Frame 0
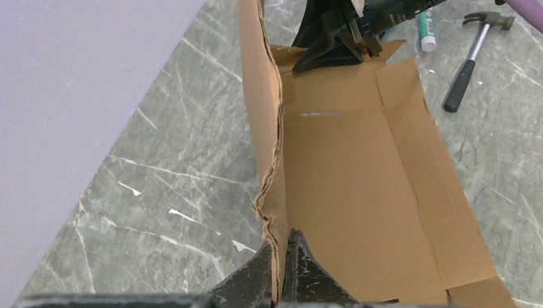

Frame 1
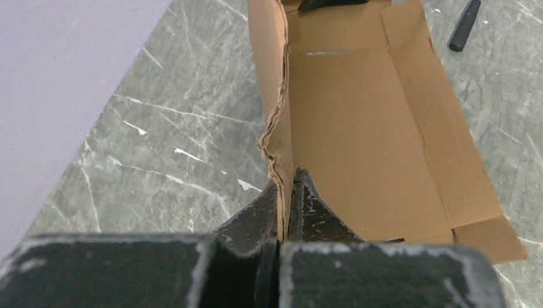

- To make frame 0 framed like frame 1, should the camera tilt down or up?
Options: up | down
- down
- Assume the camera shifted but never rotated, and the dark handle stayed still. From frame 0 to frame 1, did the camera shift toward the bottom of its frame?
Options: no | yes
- yes
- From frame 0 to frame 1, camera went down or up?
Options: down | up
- down
